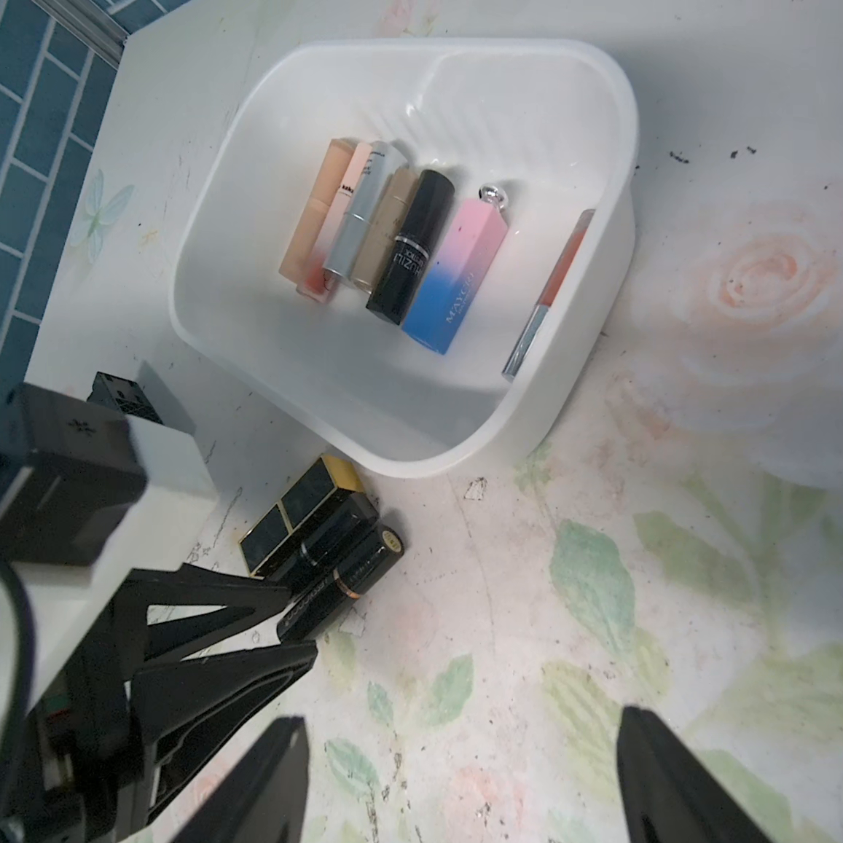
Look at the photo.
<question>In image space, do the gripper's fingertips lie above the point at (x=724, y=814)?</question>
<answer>Yes.</answer>
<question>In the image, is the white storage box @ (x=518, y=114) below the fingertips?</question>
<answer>No.</answer>
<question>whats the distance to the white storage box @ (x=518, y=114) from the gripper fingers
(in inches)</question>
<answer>9.3 inches.</answer>
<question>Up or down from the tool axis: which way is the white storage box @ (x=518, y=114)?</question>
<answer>Up.</answer>
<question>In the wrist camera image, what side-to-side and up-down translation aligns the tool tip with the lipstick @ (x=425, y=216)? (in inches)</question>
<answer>Left by 0.6 inches / up by 3.0 inches.</answer>
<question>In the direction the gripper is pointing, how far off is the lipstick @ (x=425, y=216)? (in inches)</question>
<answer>8.7 inches.</answer>
